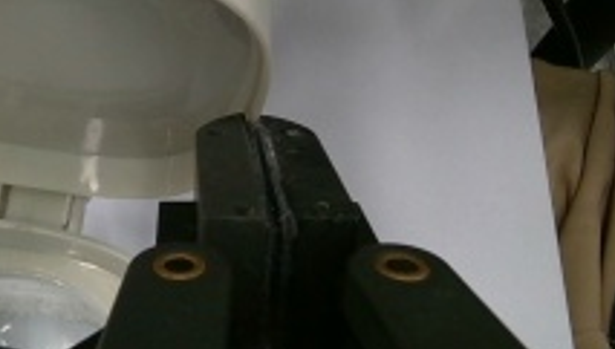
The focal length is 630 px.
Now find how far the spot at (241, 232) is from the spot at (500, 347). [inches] 1.3 inches
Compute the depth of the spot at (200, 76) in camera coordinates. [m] 0.130 metres
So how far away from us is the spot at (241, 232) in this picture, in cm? 8.3 centimetres
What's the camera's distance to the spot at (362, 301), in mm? 74 millimetres
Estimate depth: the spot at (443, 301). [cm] 7.2 centimetres
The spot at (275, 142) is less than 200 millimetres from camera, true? yes
